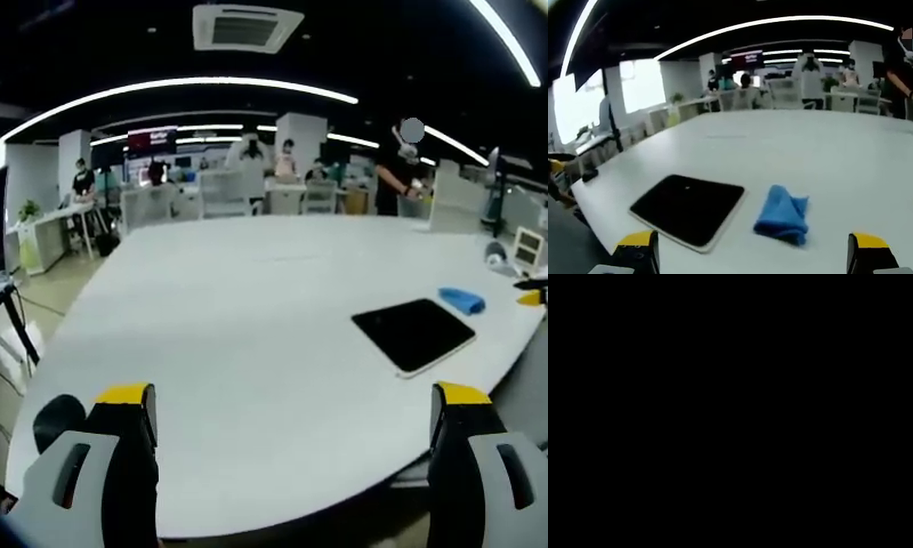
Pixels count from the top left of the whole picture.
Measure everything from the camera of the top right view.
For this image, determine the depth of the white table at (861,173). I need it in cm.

28.6 cm

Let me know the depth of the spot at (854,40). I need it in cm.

343.0 cm

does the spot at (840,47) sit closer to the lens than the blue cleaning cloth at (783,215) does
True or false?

false

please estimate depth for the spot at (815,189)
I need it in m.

0.278 m

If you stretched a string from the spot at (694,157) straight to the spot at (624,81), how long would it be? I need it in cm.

497.2 cm

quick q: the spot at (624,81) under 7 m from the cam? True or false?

true

